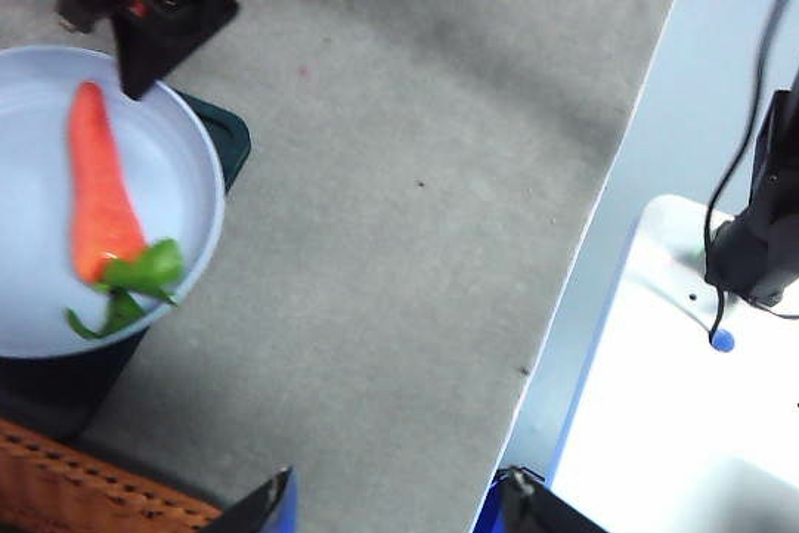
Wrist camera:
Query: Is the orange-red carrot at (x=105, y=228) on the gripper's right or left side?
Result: left
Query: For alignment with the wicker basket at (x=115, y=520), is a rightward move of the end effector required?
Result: no
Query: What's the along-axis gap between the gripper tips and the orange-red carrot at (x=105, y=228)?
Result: roughly 0.321 m
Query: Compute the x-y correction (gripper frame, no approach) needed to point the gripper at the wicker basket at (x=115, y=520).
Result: 0.152 m to the left, 0.137 m down
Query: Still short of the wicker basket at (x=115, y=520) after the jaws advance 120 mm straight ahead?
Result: yes
